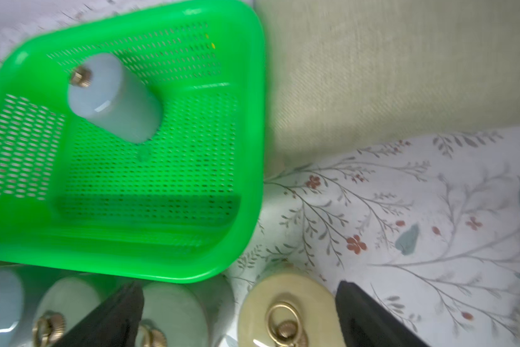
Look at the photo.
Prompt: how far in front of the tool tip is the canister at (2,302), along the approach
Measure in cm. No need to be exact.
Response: Approximately 7 centimetres.

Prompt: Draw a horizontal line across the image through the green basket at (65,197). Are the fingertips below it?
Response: Yes.

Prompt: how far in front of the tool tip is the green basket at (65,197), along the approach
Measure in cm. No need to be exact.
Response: Approximately 22 centimetres.

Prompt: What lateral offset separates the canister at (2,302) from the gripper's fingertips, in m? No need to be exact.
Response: 0.24 metres to the left.

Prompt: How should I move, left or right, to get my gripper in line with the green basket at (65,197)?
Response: left

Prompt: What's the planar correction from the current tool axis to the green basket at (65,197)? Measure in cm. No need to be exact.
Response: 28 centimetres to the left / 9 centimetres down.

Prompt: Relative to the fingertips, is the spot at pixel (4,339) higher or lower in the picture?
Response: Lower.

